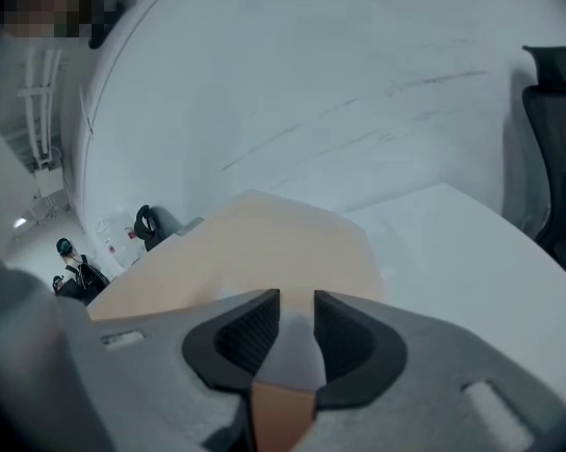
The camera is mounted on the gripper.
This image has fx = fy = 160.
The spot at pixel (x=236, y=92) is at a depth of 0.400 m.
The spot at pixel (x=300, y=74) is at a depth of 0.328 m.
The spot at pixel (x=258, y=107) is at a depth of 0.410 m.
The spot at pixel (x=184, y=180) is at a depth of 0.638 m.
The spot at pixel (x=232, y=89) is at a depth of 0.397 m.
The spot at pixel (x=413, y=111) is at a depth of 0.285 m.
